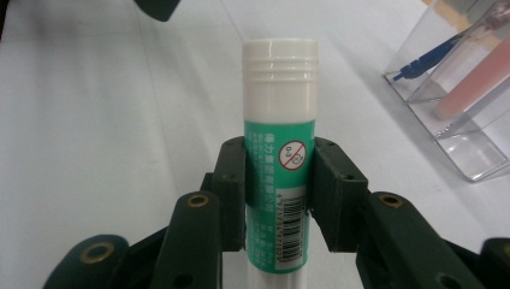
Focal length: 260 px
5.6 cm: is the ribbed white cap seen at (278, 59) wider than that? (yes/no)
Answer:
no
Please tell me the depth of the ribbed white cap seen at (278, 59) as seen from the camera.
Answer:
8.1 cm
